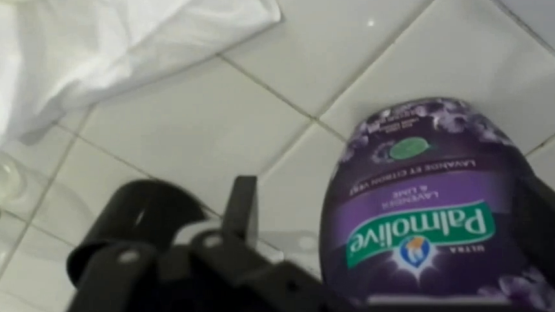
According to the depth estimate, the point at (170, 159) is 32.1cm from the camera.
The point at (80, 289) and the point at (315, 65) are 18.9cm apart.
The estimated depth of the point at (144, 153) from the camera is 32.1cm.
